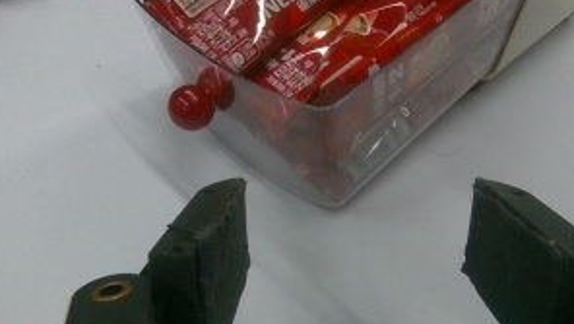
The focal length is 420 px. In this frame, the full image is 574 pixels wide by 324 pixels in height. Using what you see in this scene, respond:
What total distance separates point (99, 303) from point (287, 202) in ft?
0.37

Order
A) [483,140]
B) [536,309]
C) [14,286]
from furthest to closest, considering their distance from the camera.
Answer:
1. [483,140]
2. [14,286]
3. [536,309]

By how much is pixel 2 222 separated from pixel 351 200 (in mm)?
135

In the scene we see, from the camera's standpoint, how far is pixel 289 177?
16.4cm

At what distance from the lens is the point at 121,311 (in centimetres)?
6.2

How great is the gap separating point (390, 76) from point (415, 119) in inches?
1.63

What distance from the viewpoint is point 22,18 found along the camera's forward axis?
269 mm

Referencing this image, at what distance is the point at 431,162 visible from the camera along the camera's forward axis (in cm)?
18.8

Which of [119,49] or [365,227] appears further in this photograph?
[119,49]

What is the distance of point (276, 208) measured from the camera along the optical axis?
0.561 feet

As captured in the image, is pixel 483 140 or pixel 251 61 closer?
pixel 251 61

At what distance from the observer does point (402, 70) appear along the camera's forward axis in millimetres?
136

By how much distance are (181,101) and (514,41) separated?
0.16m

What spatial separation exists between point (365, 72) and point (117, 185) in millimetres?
113

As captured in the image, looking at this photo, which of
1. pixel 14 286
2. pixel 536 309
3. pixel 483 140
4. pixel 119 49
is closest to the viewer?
pixel 536 309

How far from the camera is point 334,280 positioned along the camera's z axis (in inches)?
5.86

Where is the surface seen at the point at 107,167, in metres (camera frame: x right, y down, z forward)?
(-0.076, 0.003, 0.186)

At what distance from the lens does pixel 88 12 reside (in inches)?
10.87

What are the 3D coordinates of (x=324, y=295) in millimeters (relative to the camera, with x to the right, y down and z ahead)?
(13, 47, 145)

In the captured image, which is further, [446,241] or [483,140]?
[483,140]

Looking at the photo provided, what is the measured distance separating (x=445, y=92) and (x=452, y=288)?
79mm

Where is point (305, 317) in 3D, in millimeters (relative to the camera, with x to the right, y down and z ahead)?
(6, 52, 140)

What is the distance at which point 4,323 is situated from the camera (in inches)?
5.54
